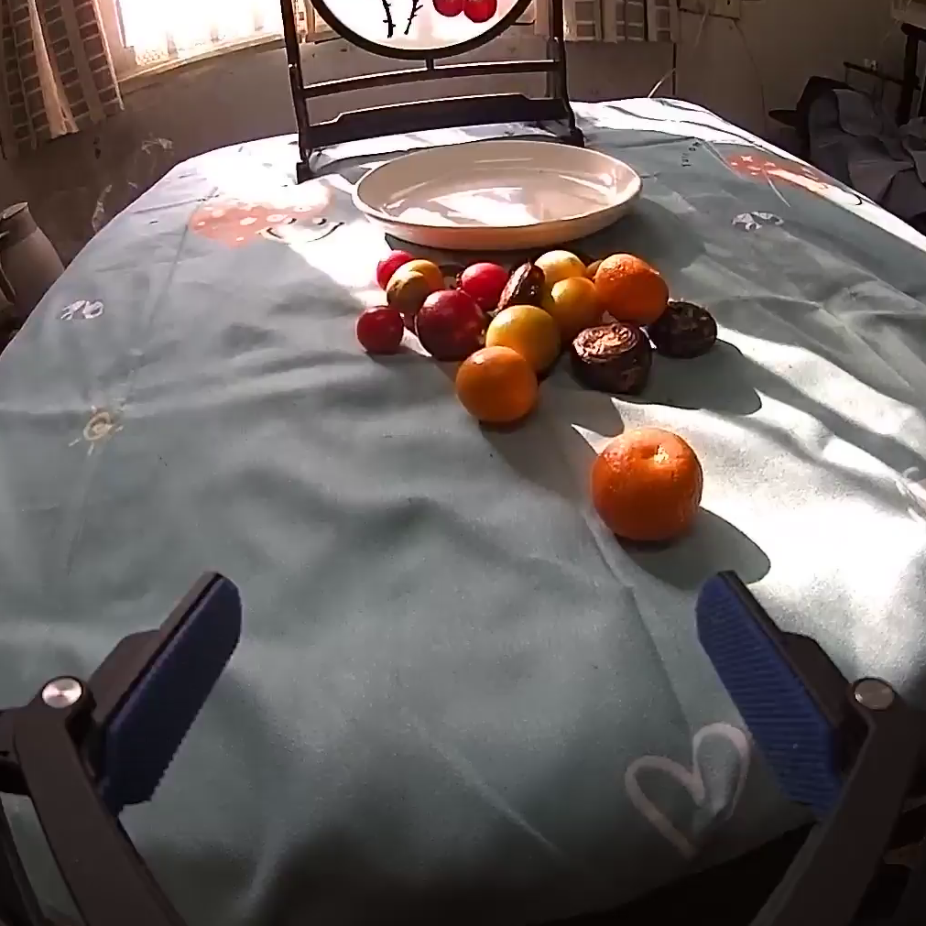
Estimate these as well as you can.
From where this photo was taken, how far away is the white plate?
Around 20.0 inches
From where this photo was taken, how far away is the orange located at (648, 472)?
Around 8.0 inches
From where this photo was taken, how far away is the tangerine located at (632, 289)?
Around 11.8 inches
From where this photo was taken, how far away is the light blue patterned cloth?
Around 6.3 inches
dist the white plate located at (490, 194) to the light blue patterned cloth located at (469, 715)?
Around 18.2 inches
is the tangerine located at (632, 289) thinner than 0.8 inches across
True or false?
False
